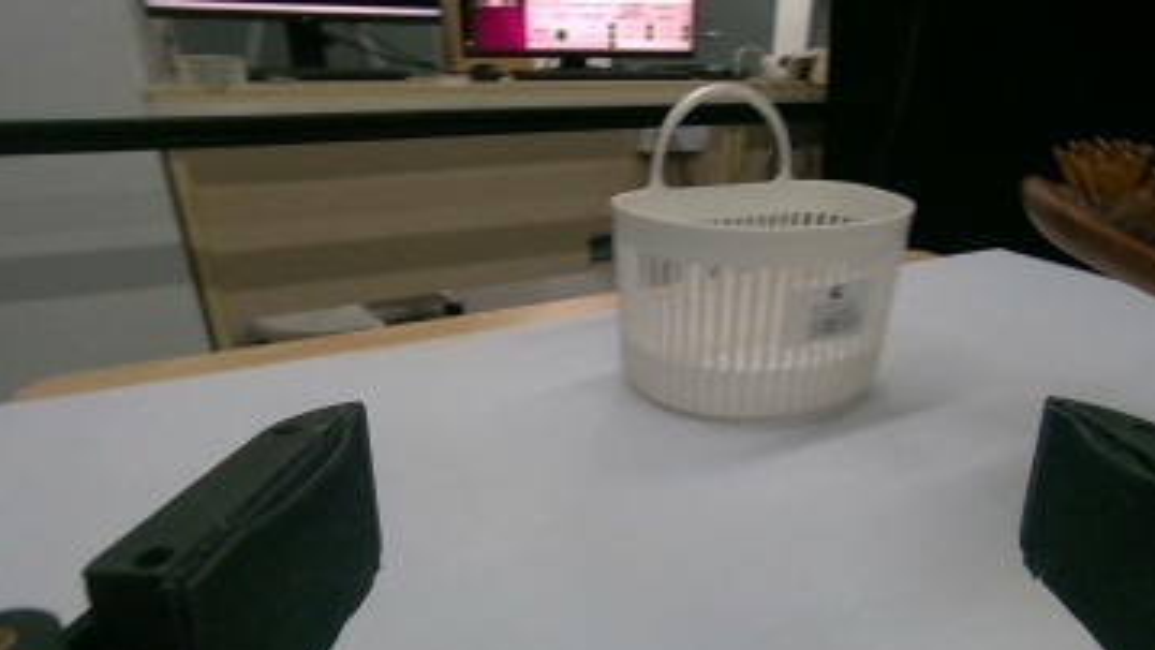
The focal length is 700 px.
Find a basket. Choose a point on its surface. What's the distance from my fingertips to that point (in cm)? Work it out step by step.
Where the fingertips would meet: at (684, 432), depth ≈ 11.4 cm
Basket: at (764, 291), depth ≈ 32.2 cm
Forward = object depth − fingertip depth = 32.2 − 11.4 = 20.8 cm
Right of the fingertips ≈ 5.4 cm
Down from the fingertips ≈ -5.1 cm
Straight-line distance = √(forward² + right² + down²) = √(20.8² + 5.4² + (-5.1)²) = 22.1 cm
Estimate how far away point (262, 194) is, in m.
1.287
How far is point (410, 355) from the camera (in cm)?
43.6
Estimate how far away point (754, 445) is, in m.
0.337
